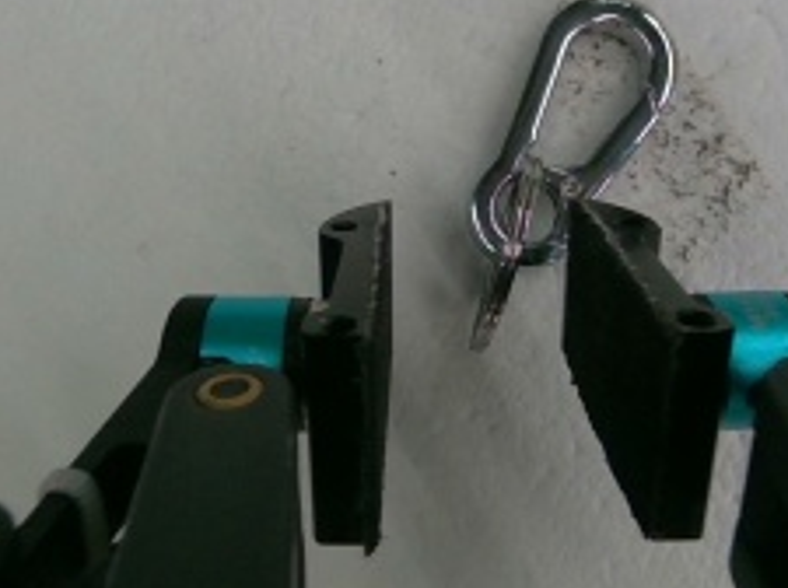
Can the hand, opened 9 millimetres, get around the carabiner at (600, 12)? Yes or no?
Answer:
No.
what depth is the carabiner at (600, 12) at
Answer in mm. Roughly is fine.
Answer:
128
How long is the carabiner at (600, 12) from one end to the other? Answer in mm. Roughly is fine.
Answer:
47
